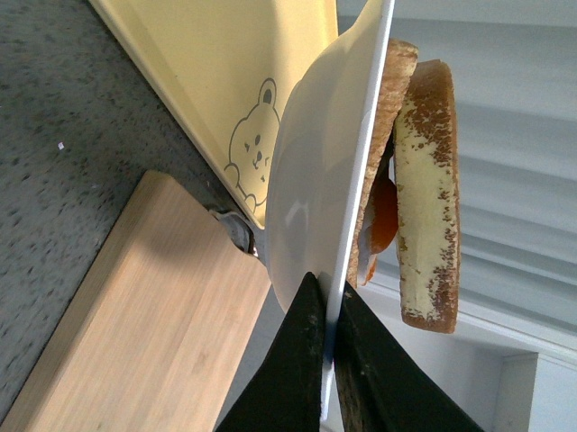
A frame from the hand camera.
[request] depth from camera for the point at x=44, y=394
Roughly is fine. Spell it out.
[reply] Fifteen centimetres
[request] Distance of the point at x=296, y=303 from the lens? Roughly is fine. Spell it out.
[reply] Eight centimetres
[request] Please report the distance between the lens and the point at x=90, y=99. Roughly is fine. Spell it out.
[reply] Fifteen centimetres
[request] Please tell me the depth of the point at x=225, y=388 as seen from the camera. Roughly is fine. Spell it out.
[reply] Thirty-four centimetres
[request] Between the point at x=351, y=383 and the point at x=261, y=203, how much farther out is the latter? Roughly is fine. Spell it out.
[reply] Twenty-six centimetres
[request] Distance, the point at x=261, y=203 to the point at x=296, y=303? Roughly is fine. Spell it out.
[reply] Twenty-five centimetres
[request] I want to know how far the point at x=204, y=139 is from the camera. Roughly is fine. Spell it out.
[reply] Twenty-one centimetres
